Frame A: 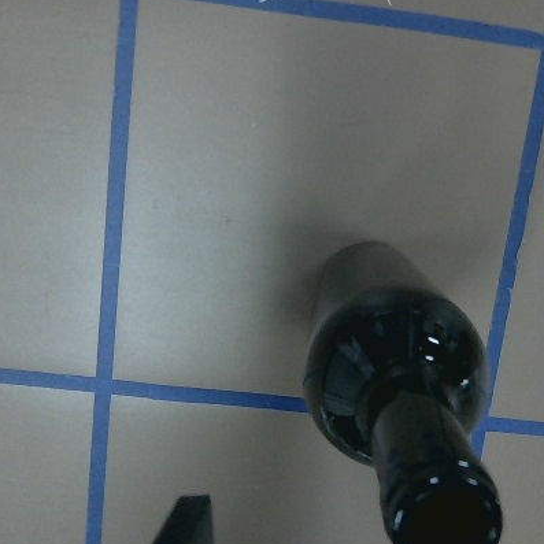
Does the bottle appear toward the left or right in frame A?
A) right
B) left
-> A
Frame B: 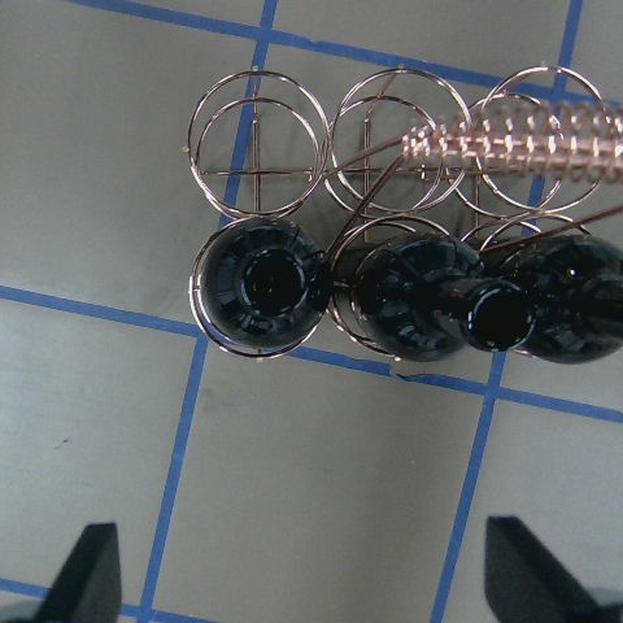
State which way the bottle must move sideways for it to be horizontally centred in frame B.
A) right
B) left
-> B
